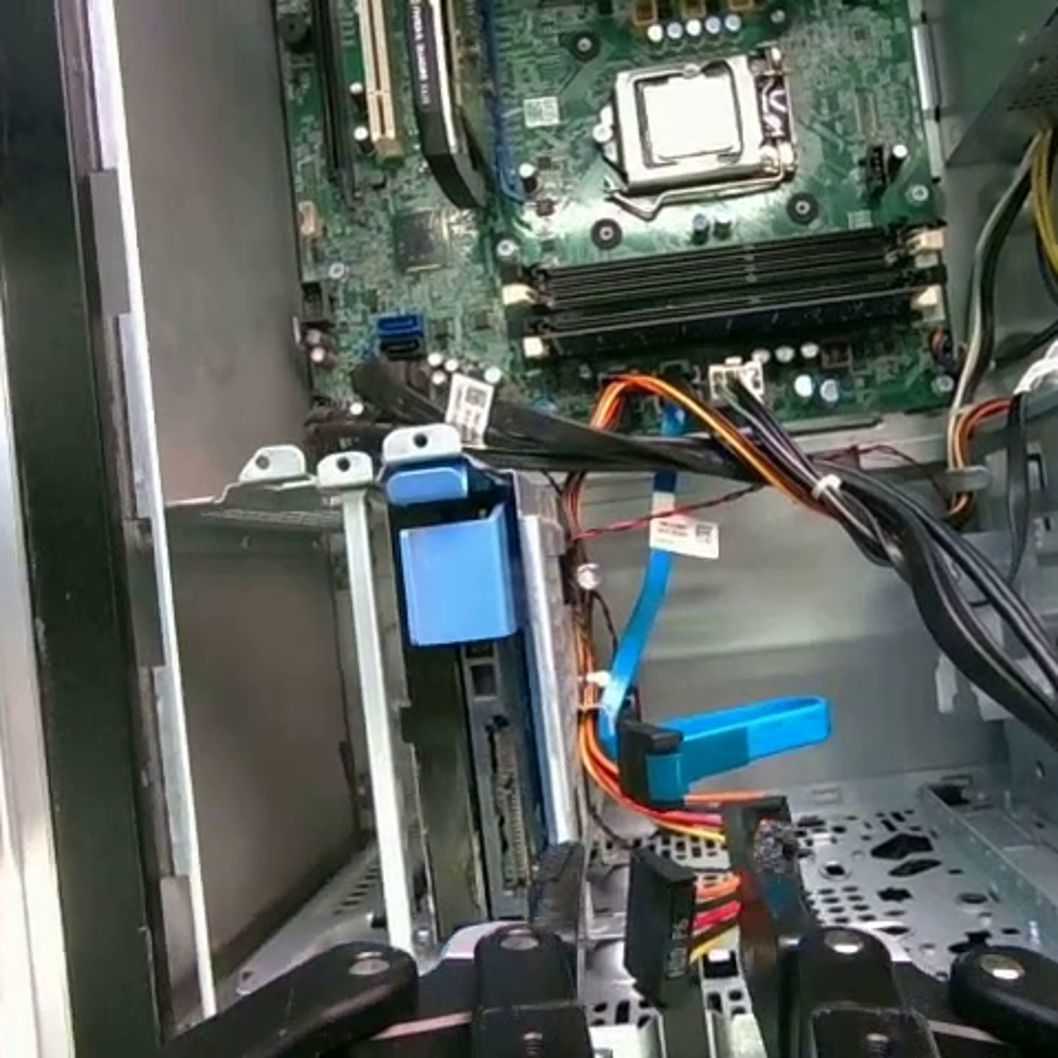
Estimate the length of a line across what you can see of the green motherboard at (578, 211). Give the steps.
True size: about 24.4 cm
Endpoints: (298, 211), (940, 211)
Apparent size = 940 - 298 = 642 px
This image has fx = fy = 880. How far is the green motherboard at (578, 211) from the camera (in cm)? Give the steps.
Depth = focal length * true size / apparent size = 880 * 24.4 / 642 = 33.4 cm
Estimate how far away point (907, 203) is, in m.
0.326
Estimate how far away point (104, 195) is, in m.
0.186
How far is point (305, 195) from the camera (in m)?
0.339
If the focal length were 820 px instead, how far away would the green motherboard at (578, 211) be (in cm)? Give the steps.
Depth = focal length * true size / apparent size = 820 * 24.4 / 642 = 31.2 cm
